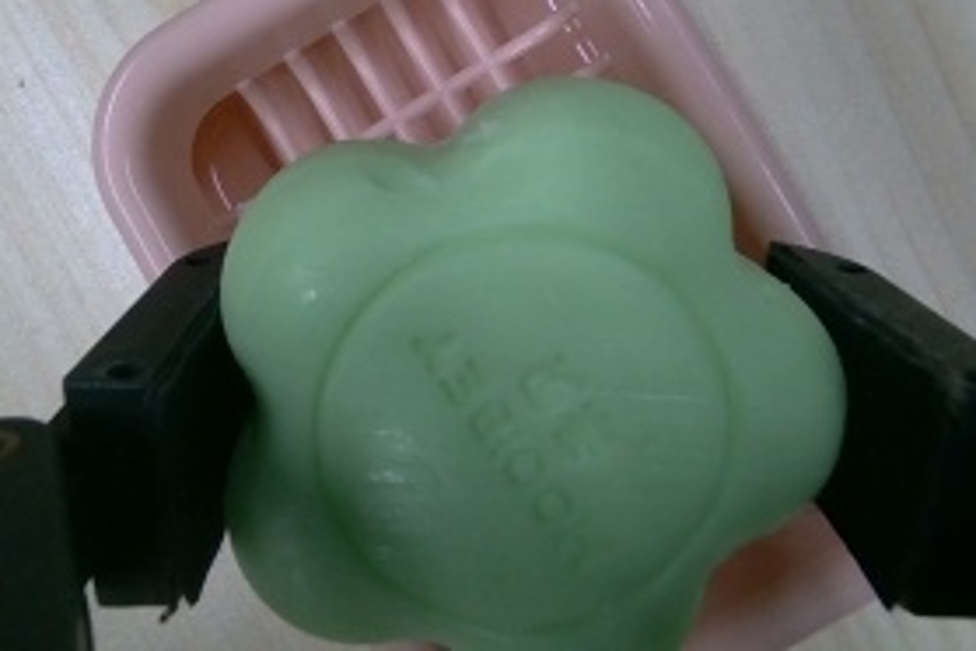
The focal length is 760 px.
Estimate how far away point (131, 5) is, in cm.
14.1
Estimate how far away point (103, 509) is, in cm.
6.7
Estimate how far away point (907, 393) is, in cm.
7.0
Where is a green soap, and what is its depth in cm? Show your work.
Pixel: (547, 383)
Edge pixels: (246, 365), (837, 365)
Apparent size = 837 - 246 = 591 px
Actual size ~ 5.8 cm
Depth = focal length * actual size / apparent size = 760 * 5.8 / 591 = 7.5 cm
